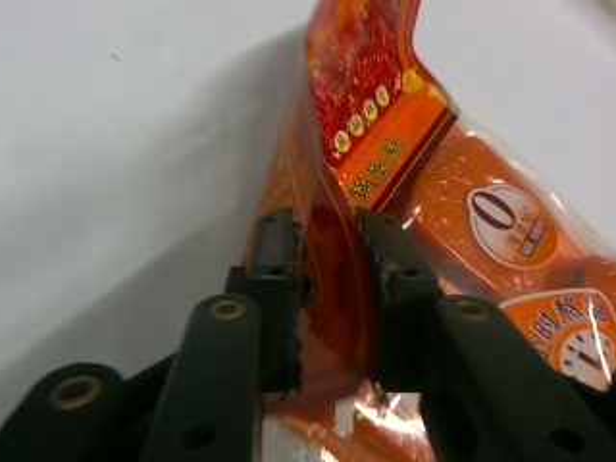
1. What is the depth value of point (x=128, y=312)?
13.2 cm
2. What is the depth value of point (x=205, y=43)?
18.2 cm
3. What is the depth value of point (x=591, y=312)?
15.7 cm
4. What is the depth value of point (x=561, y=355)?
14.9 cm
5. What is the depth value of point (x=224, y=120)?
17.1 cm
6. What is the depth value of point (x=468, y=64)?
23.5 cm
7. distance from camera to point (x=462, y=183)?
17.0 cm
